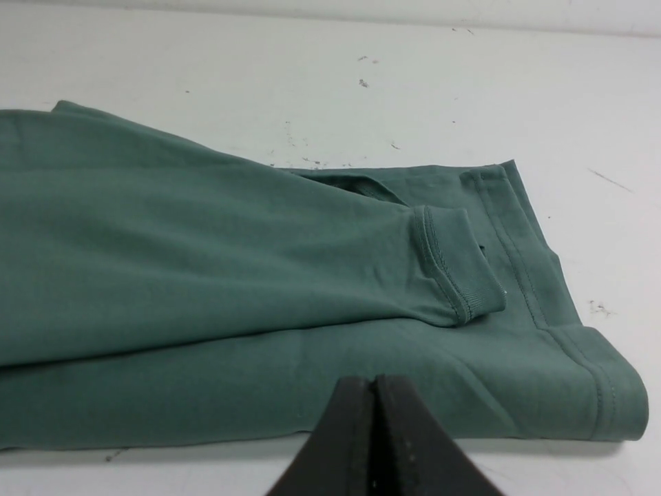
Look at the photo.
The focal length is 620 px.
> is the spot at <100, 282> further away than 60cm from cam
No.
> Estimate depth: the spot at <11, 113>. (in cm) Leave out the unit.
38.3
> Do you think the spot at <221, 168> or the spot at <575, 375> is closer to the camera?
spot at <575, 375>
